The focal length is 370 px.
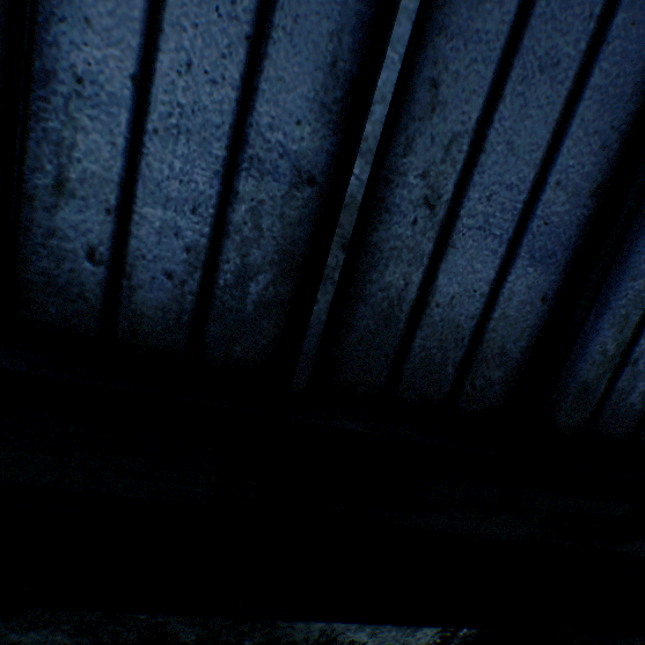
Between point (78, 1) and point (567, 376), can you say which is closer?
point (78, 1)

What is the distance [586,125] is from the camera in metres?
1.87

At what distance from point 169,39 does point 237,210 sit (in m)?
0.69

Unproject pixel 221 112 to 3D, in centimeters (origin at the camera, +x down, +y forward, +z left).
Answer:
(-90, 163, 43)

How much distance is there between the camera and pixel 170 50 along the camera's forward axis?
1.54 m

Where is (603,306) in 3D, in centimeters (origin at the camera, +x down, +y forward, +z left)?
(-10, 217, -167)

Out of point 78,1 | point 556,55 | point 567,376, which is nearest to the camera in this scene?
point 78,1

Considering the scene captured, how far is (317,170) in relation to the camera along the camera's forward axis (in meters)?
1.74

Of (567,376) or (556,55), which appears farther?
(567,376)

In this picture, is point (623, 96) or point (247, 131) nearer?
point (247, 131)

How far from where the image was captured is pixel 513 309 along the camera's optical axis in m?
2.09

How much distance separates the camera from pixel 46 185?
5.26ft

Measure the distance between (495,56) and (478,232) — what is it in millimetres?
782

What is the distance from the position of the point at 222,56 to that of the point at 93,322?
1306 millimetres

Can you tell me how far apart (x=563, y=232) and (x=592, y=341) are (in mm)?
722

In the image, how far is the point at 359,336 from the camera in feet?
6.53

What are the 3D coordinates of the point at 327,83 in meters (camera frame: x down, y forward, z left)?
(-1.05, 1.66, -0.02)

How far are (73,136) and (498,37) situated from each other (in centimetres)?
191

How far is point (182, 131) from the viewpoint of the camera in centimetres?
162

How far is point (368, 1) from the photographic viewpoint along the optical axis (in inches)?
63.0

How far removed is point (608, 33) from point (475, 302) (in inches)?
54.6

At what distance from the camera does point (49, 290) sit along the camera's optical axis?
1.71 metres

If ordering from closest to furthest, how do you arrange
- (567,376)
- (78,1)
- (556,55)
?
(78,1)
(556,55)
(567,376)
